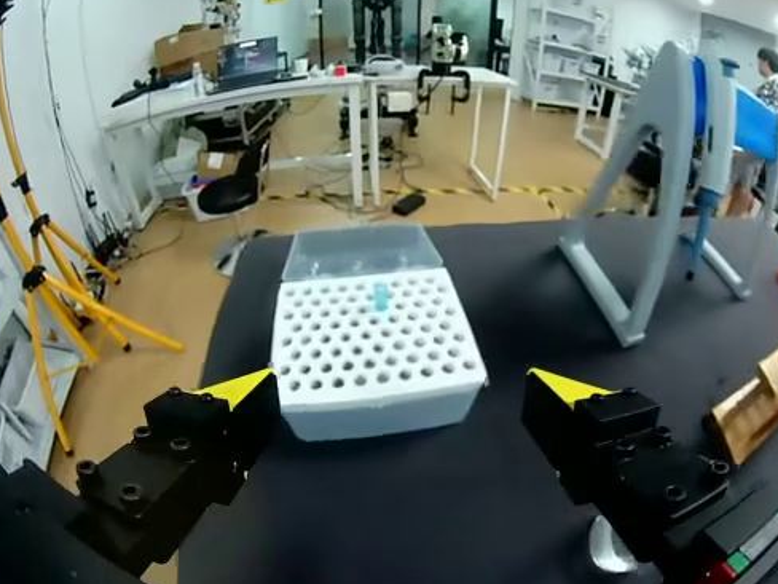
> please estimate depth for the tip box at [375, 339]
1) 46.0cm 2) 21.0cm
2)
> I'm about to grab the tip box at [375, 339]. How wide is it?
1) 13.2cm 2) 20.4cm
1)
